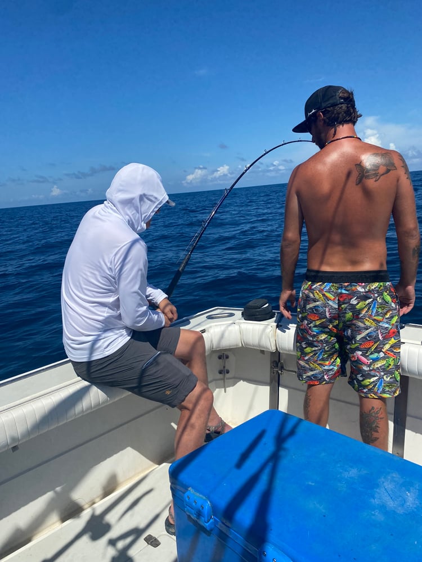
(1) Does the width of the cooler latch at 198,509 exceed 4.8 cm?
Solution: yes
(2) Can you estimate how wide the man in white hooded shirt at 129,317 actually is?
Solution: 45 cm
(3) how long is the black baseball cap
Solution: 27 cm
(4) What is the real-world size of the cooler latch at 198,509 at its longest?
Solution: 14 cm
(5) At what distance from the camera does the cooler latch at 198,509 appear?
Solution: 160 cm
